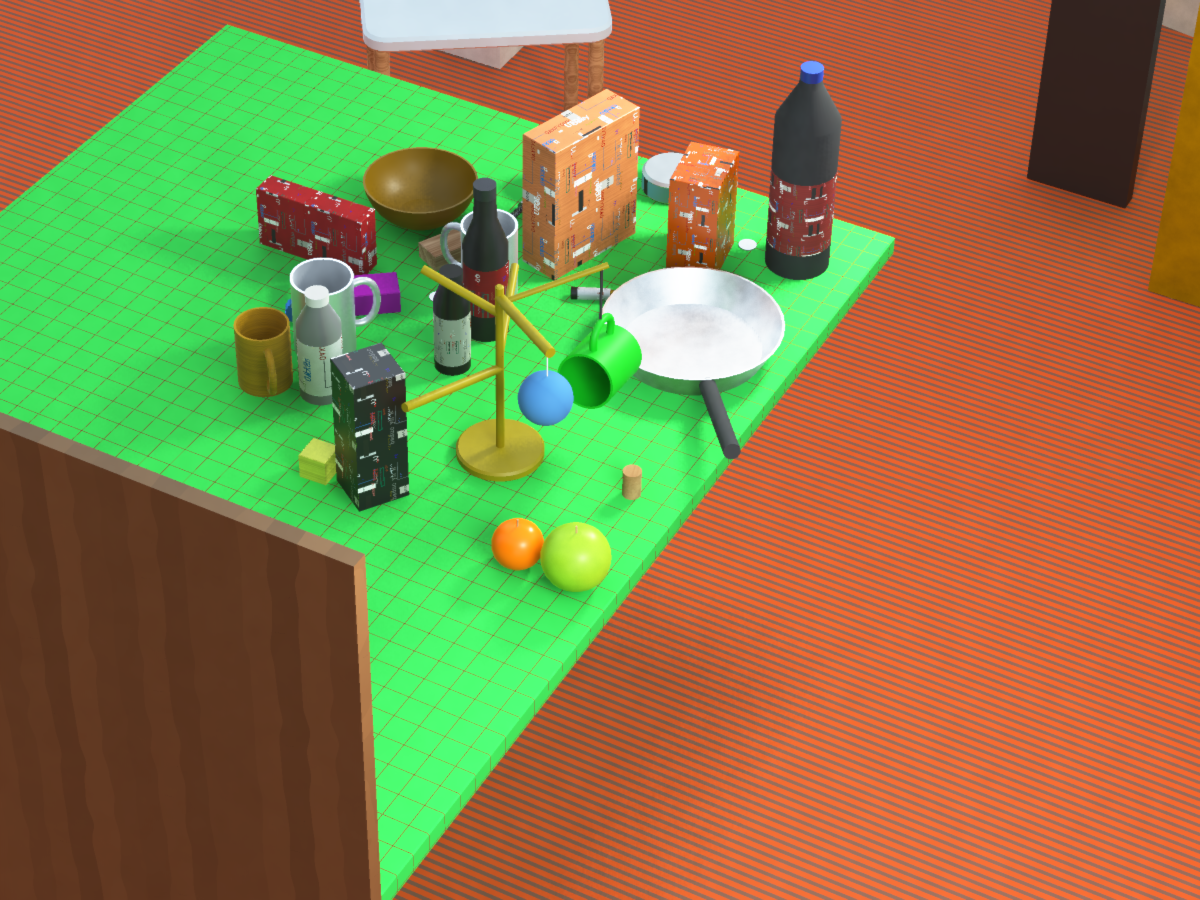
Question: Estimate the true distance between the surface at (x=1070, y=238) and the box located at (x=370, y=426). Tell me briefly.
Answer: Somewhere around 2.28m.

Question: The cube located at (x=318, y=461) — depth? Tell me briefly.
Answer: Approximately 3.49m.

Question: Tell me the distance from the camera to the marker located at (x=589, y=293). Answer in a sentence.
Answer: I'd estimate 3.79m.

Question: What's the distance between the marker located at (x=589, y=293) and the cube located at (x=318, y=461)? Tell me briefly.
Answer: Around 0.50m, point to point.

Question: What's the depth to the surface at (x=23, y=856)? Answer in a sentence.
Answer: I'd estimate 3.25m.

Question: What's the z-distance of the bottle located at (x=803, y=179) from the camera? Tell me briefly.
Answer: Depth: 3.74m.

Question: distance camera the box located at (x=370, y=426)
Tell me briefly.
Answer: 3.39m.

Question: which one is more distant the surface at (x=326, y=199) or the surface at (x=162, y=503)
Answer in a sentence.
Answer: The surface at (x=326, y=199) lies farther out.

